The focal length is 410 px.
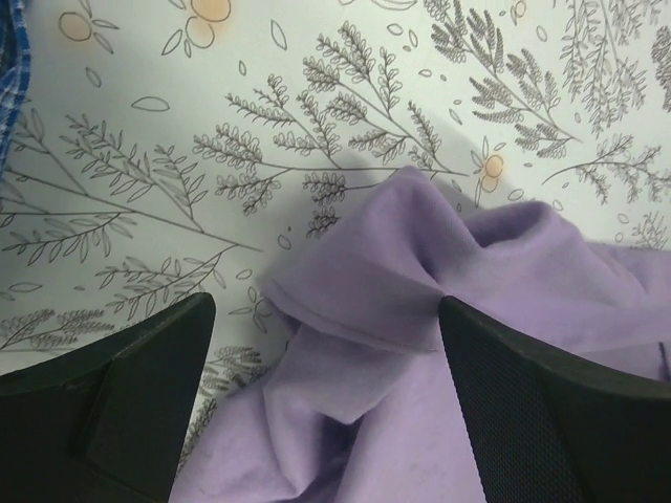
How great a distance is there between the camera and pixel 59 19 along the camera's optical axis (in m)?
0.123

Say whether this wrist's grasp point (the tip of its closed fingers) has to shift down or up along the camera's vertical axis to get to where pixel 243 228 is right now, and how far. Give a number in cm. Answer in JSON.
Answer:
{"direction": "up", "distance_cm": 2.8}

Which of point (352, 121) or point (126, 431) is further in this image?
point (352, 121)

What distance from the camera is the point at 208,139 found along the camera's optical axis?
147 mm

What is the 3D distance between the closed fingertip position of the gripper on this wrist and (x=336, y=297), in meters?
0.005

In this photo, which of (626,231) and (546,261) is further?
(626,231)

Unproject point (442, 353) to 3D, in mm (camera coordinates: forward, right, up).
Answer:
(174, 49, -42)

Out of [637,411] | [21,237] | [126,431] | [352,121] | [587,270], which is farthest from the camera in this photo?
[587,270]

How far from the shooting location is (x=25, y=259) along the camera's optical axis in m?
0.138

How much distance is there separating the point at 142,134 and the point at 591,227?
9.21 inches

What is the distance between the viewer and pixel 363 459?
6.63 inches

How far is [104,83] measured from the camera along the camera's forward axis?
0.132m

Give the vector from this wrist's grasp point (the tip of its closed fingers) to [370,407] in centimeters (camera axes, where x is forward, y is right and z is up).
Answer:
(1.3, 1.9, -4.2)

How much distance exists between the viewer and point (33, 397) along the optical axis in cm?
6.0

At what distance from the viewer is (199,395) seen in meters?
0.174

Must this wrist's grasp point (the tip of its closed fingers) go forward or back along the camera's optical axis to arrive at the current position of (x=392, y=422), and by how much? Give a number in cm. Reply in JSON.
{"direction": "forward", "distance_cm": 2.0}

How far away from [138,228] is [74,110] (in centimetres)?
4.3

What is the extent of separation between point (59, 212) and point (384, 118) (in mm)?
125

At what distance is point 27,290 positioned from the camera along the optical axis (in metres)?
0.140

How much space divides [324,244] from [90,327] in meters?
0.092

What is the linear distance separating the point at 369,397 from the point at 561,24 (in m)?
0.187

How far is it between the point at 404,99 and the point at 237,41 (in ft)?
0.228

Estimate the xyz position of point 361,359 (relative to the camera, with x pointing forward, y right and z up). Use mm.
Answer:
(159, 13, -40)

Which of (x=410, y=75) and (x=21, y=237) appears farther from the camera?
(x=410, y=75)

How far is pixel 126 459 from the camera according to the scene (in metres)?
0.088

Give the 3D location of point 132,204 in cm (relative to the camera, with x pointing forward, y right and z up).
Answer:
(14.5, -6.9, 1.8)

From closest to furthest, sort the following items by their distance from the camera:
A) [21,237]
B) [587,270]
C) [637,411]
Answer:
1. [637,411]
2. [21,237]
3. [587,270]
